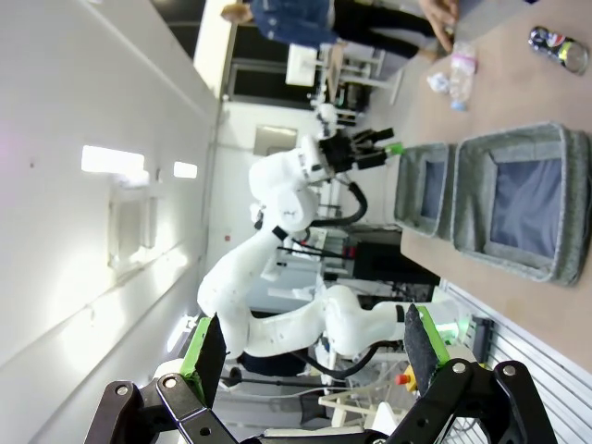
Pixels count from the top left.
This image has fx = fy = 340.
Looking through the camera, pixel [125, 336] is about 2.81 metres away.
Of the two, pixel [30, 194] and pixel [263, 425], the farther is pixel [263, 425].
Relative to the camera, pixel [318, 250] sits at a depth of 2.30 metres.
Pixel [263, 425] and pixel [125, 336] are 1.74 metres apart.
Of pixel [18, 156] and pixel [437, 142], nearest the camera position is pixel [437, 142].
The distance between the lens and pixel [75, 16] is 1.52 metres.
